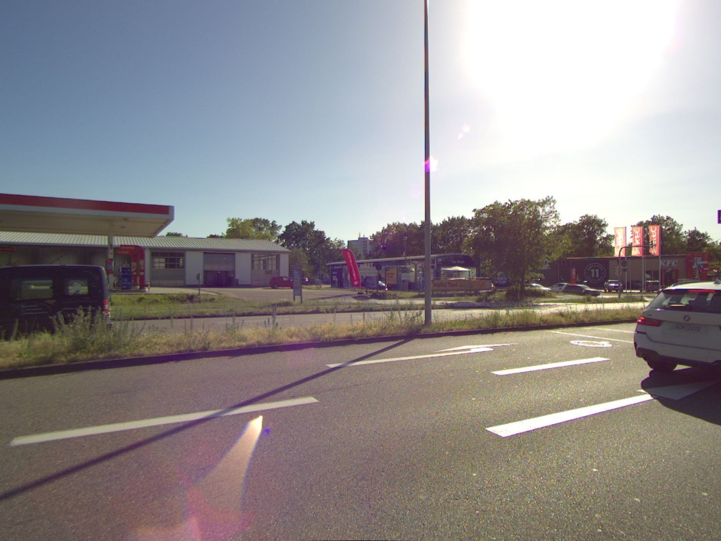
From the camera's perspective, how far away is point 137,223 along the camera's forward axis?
123 ft

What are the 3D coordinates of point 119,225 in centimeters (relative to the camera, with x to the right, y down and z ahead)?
(-2099, -373, 3876)

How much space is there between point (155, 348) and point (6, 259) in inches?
1531

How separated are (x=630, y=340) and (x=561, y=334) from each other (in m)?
4.57

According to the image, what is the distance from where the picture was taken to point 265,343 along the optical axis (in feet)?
27.9

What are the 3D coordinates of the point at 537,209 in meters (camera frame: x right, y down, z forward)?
(16.03, -5.28, 40.02)

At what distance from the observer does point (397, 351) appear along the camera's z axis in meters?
8.49

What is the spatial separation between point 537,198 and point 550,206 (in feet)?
4.06

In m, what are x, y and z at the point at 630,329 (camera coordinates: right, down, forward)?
(4.10, 0.86, 6.70)

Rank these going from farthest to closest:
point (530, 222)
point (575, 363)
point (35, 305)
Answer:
point (530, 222), point (35, 305), point (575, 363)

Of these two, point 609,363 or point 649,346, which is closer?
point 649,346

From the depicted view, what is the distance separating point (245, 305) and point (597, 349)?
1674cm

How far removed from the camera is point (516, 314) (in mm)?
13178

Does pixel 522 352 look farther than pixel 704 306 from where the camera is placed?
Yes

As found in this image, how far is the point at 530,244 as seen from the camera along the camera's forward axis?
123 feet

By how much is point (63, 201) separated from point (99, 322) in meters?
25.6

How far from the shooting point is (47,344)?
720cm

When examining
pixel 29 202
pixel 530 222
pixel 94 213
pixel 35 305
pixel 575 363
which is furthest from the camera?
pixel 530 222

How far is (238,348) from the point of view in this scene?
815cm

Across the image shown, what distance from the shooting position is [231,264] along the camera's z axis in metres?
57.2

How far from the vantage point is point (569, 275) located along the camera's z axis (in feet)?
229

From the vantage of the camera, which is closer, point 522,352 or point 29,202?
point 522,352

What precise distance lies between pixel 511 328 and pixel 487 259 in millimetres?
28067
